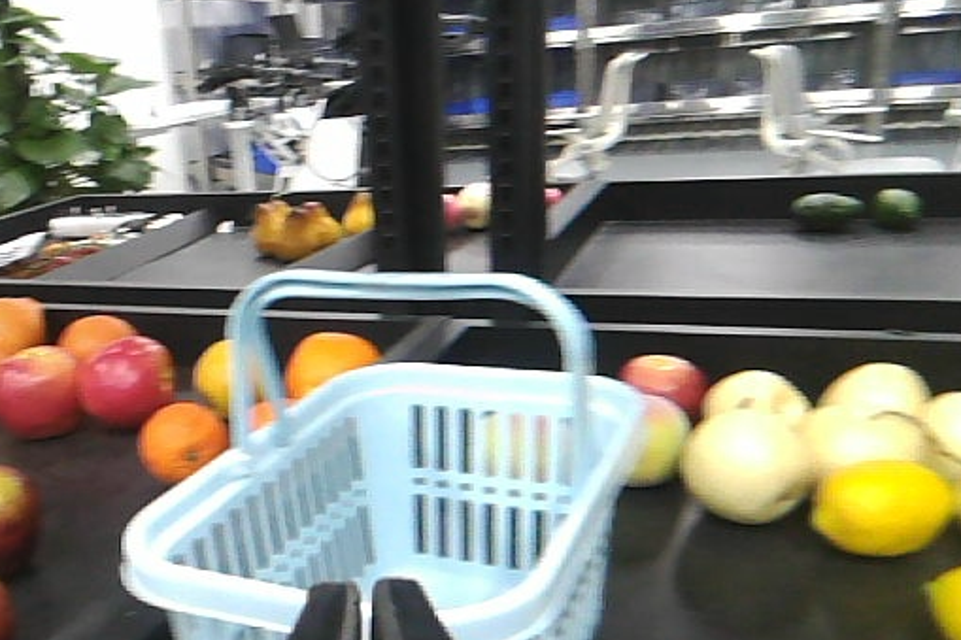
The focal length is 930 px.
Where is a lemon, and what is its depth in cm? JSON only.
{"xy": [884, 506], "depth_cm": 61.2}
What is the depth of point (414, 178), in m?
1.011
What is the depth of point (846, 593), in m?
0.602
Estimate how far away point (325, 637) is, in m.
0.099
